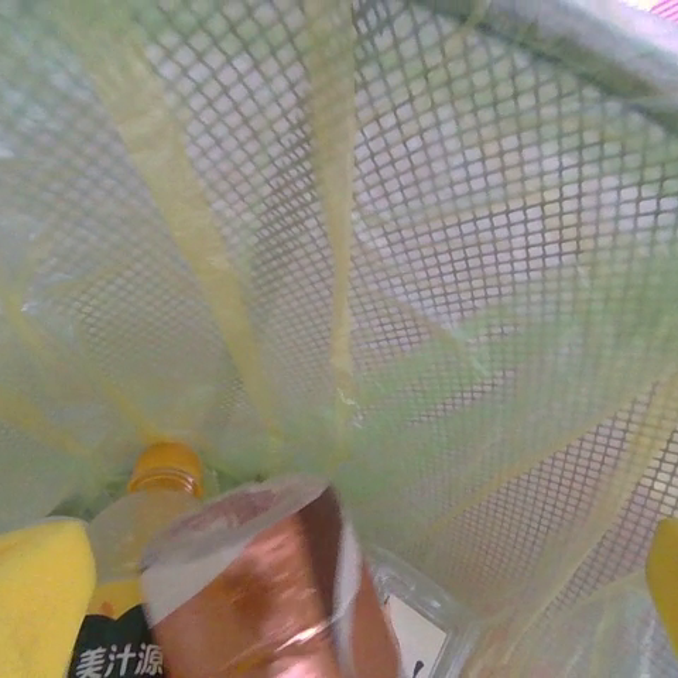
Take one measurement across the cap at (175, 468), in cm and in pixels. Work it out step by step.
True size: about 2.7 cm
Edges: (136, 465), (201, 470)
Apparent size = sqrt((201 - 136)^2 + (470 - 465)^2) = 65 px
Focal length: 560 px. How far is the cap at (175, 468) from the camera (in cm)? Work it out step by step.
Depth = focal length * true size / apparent size = 560 * 2.7 / 65 = 23.3 cm
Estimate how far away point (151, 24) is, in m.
0.074
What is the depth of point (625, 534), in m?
0.152
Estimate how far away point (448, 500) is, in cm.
20.8
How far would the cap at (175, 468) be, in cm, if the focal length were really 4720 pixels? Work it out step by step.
Depth = focal length * true size / apparent size = 4720 * 2.7 / 65 = 196.1 cm
